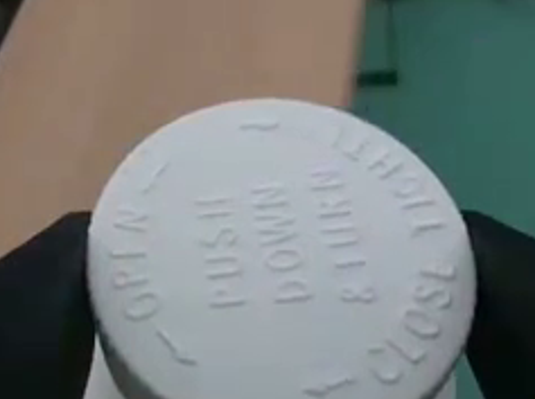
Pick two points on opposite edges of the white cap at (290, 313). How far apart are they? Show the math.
Physical size ≈ 4.4 cm
Opposite edges: (93, 303), (467, 323)
Size in pixels = √((467 − 93)² + (323 − 303)²) = 375 px
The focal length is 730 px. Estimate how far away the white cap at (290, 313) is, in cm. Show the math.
Distance from the camera = focal length × physical size ÷ size in pixels = 730 × 4.4 ÷ 375 = 8.6 cm
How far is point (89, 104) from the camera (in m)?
0.353
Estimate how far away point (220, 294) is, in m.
0.088
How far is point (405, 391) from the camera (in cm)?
8.1
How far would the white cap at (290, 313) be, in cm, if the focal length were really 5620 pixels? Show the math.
Distance from the camera = focal length × physical size ÷ size in pixels = 5620 × 4.4 ÷ 375 = 65.9 cm
